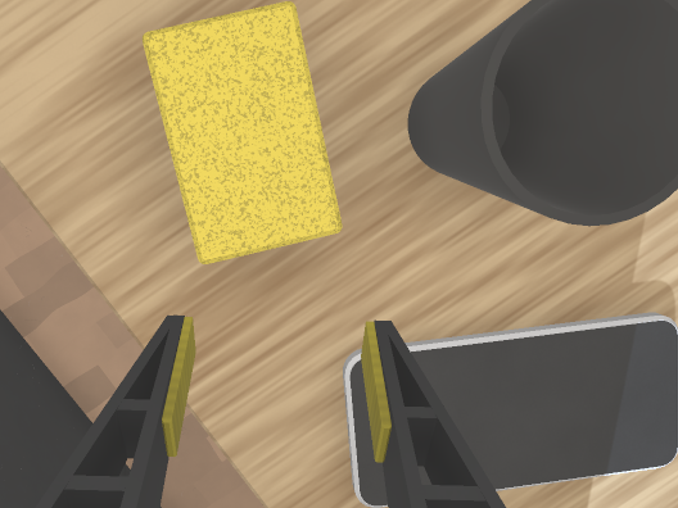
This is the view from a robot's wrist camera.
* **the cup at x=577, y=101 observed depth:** 21.2 cm
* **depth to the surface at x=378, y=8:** 23.8 cm
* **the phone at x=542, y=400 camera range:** 27.3 cm
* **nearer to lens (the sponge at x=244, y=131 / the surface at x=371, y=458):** The sponge at x=244, y=131
